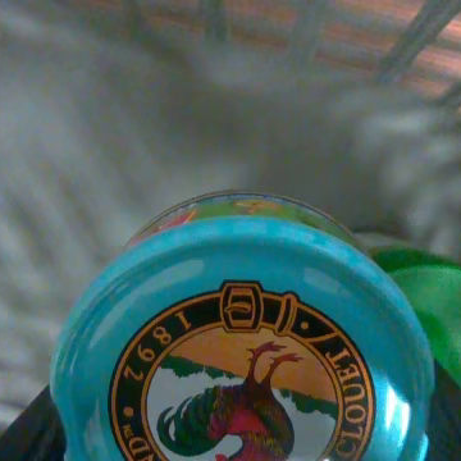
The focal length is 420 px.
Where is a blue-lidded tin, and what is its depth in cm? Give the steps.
Pixel: (243, 351)
Opposite edges: (65, 327), (419, 327)
Apparent span = 419 - 65 = 354 px
Physical span ≈ 6.3 cm
Distance = focal length × physical span / apparent span = 420 × 6.3 / 354 = 7.5 cm
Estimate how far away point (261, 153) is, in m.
0.205
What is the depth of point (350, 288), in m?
0.073
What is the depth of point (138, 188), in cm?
21.0
